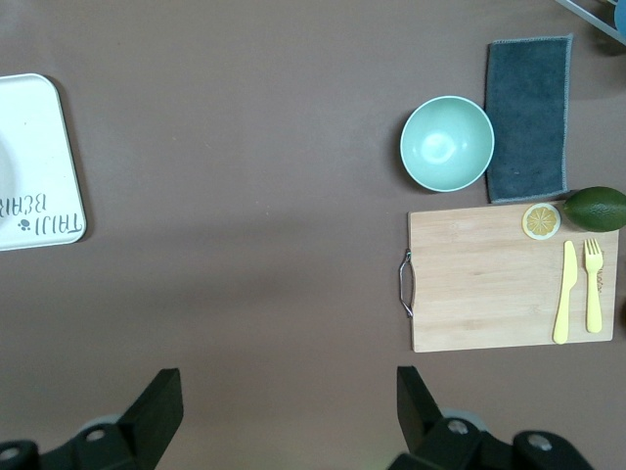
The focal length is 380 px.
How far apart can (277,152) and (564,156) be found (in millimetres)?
445

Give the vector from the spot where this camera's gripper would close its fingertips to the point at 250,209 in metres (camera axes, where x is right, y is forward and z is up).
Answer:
(-0.092, 0.441, 0.103)

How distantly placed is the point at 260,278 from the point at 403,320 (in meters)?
0.247

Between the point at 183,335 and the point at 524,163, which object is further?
the point at 183,335

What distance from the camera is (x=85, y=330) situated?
25.39 inches

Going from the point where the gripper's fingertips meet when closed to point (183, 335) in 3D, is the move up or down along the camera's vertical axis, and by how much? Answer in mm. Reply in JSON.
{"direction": "down", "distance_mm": 109}

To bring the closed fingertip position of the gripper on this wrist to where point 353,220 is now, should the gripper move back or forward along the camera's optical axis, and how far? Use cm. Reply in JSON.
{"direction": "forward", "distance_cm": 44.1}

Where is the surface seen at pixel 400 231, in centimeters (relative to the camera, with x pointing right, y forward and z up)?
(13.6, 60.6, 0.8)

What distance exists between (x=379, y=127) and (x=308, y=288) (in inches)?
10.94

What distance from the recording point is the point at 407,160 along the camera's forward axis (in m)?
0.559

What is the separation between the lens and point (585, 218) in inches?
21.17

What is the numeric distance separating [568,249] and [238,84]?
57.6 cm

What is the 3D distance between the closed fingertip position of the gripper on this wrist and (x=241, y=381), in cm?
54.2

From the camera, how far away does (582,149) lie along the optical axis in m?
0.579

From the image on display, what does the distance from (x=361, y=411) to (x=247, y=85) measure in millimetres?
573

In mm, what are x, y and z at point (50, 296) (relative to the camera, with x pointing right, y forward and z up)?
(-449, 635, -101)

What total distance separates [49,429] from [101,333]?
21.8 cm

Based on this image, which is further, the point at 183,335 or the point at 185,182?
the point at 183,335

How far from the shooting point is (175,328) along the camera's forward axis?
0.642 m

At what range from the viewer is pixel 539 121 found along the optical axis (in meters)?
0.571

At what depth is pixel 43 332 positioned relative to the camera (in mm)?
647

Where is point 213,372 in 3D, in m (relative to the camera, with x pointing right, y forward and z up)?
(-0.176, 0.655, -0.236)

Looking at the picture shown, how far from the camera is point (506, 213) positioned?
58.9 cm

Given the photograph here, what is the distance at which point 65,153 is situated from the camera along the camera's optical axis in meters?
0.593
